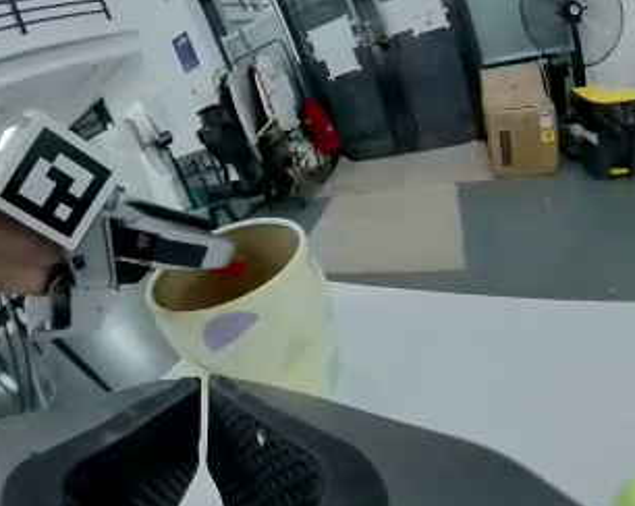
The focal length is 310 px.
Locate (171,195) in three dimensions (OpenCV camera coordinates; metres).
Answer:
(-2.001, -0.800, 3.986)

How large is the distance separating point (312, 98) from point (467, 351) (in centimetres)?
335.7

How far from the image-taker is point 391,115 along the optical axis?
317.3 centimetres

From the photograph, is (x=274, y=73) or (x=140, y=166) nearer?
(x=274, y=73)

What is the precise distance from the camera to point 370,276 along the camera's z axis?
1.80 m

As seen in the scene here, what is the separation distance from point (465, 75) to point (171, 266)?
3335mm

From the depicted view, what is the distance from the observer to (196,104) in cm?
352.7

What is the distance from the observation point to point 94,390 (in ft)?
4.57

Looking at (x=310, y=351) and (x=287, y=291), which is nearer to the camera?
(x=287, y=291)

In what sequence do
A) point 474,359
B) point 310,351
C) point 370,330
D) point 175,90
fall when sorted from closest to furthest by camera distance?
point 310,351
point 474,359
point 370,330
point 175,90

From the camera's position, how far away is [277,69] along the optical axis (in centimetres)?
292.4

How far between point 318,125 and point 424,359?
117.93 inches

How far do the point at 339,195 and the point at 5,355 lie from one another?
3375 mm

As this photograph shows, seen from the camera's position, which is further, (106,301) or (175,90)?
(175,90)

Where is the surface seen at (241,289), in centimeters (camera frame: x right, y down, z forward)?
(-10.3, 5.2, 43.0)

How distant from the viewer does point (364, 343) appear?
1.419ft

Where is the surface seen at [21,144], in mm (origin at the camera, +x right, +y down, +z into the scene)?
(-160, -61, 116)

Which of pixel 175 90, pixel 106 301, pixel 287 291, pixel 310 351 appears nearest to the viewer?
pixel 106 301

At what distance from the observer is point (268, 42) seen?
2.80 m

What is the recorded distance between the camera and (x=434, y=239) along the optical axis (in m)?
1.94

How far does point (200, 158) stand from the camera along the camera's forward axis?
3.87m

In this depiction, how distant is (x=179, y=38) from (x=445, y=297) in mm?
4078

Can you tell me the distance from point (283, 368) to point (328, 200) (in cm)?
263.9
